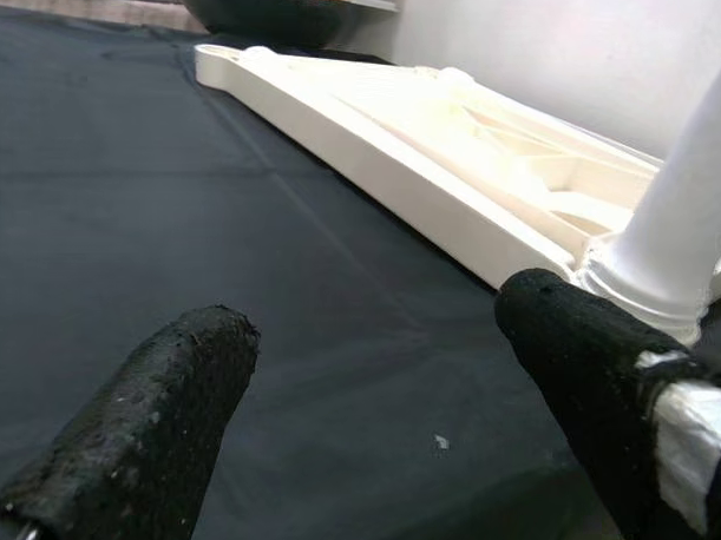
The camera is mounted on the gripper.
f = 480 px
Q1. Is the surface at (293, 518) less than 20 centimeters away from where the picture was taken? Reply YES or NO.
A1. YES

Q2. which one is more distant the surface at (696, 226) or the surface at (52, 410)
A2. The surface at (696, 226)

Q3. Estimate the distance from the camera to the surface at (181, 135).
A3. 32.7 centimeters

Q4. Depth estimate for the surface at (709, 96), please.
A4. 18.2 centimeters

Q5. What's the distance from my viewpoint to the surface at (65, 94)?
A5. 34.4 centimeters

Q6. I need the actual distance from the surface at (696, 226) to the surface at (106, 291), not the on-screen one.
A6. 23.4 centimeters

Q7. What's the depth of the surface at (106, 291) in this frame?
A7. 18.4 centimeters

